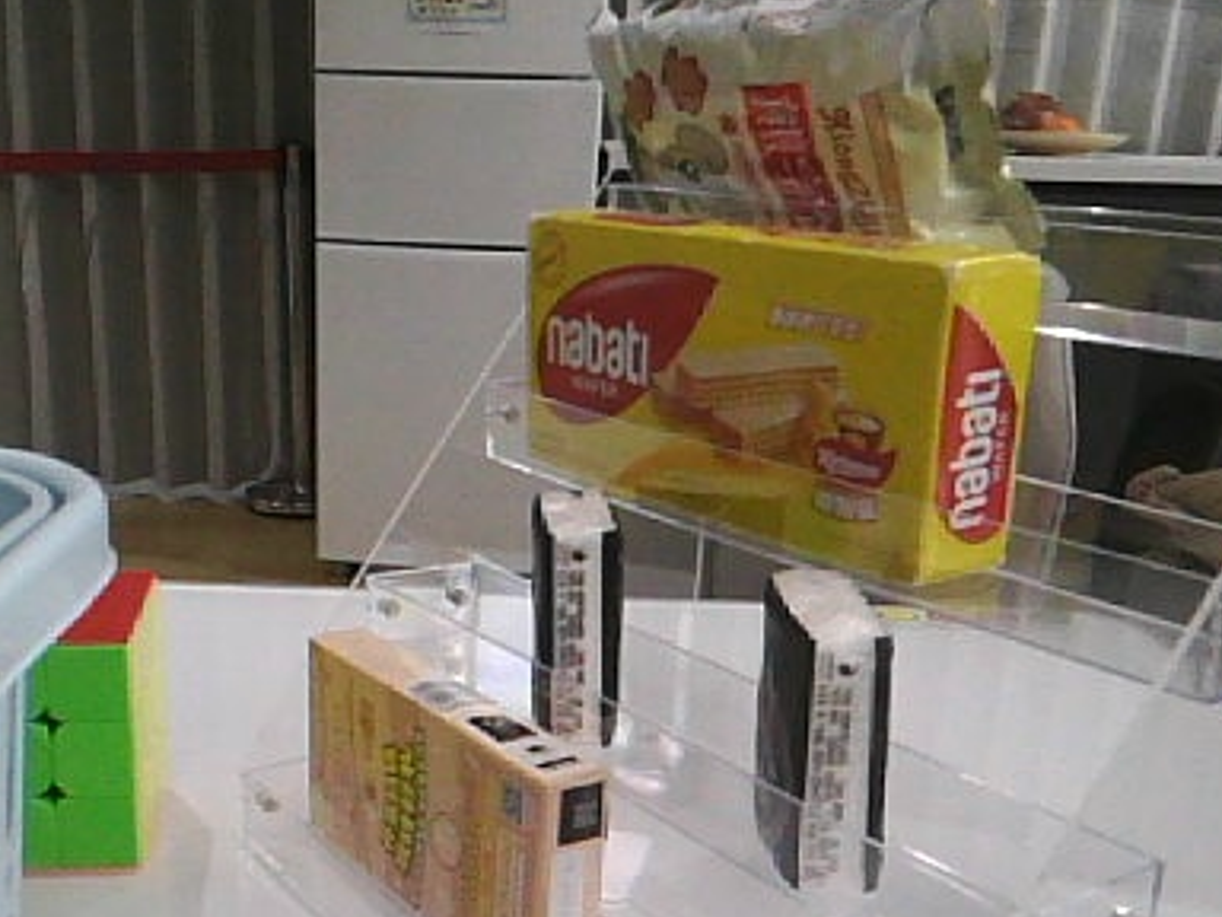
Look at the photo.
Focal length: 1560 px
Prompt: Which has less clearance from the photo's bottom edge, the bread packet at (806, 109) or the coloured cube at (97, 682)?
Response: the coloured cube

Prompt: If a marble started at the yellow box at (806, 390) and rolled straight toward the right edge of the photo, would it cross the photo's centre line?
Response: no

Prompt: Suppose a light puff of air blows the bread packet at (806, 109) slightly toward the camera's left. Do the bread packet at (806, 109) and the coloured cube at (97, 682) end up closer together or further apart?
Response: closer together

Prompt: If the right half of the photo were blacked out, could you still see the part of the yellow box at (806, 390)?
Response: no

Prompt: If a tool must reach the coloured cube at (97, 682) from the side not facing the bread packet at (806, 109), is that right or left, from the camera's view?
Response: left

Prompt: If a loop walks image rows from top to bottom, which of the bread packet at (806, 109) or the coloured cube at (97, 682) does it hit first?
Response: the bread packet

